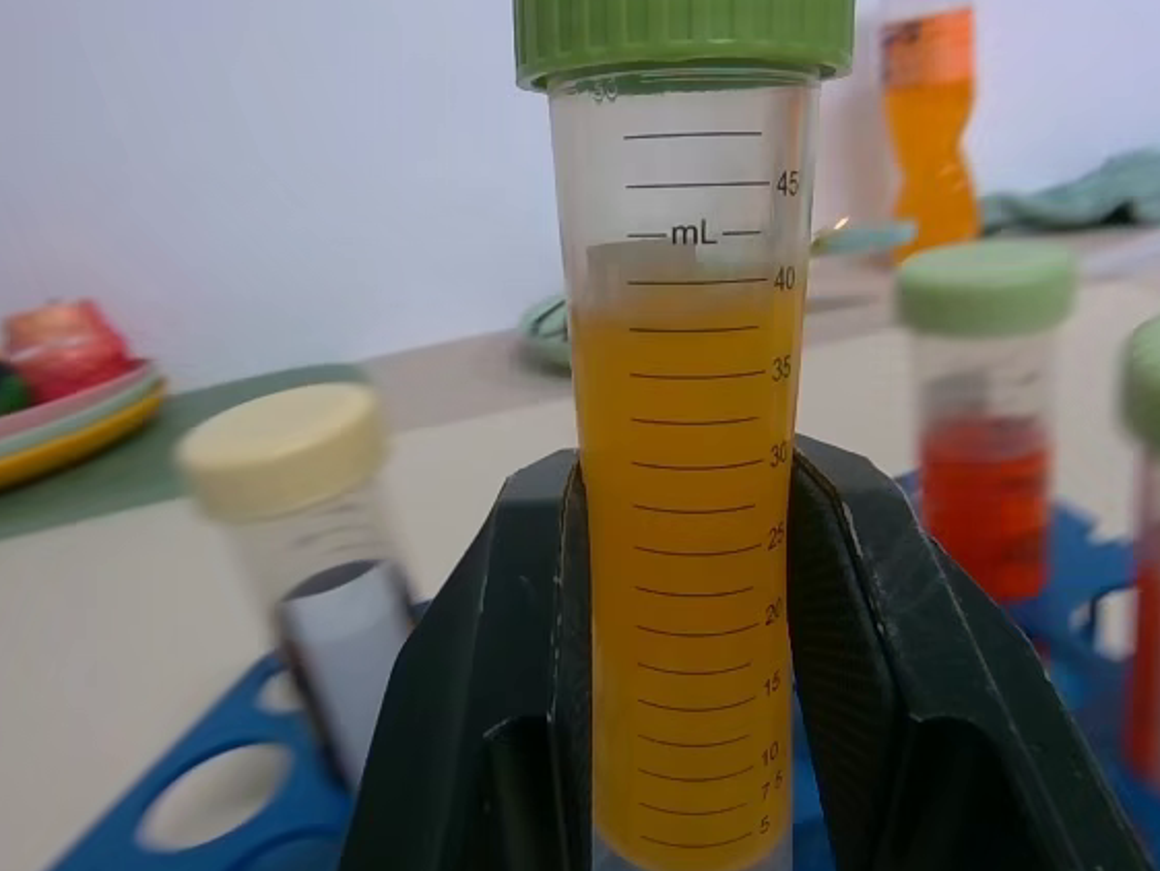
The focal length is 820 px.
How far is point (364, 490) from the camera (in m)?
0.146
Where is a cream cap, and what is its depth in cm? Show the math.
Pixel: (285, 450)
Edge pixels: (188, 484), (382, 419)
Apparent size = √((382 − 188)² + (484 − 419)²) = 205 px
Real size ≈ 3.3 cm
Distance from the camera = focal length × real size / apparent size = 820 × 3.3 / 205 = 13.2 cm
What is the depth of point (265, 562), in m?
0.141
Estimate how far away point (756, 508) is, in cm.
8.6
